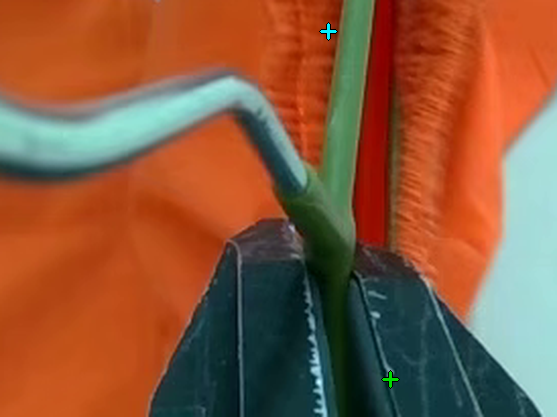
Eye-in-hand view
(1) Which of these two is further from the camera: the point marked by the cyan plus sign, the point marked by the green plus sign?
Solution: That would be the point marked by the cyan plus sign.
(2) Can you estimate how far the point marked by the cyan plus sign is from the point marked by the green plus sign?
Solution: Somewhere around 0.067 m.
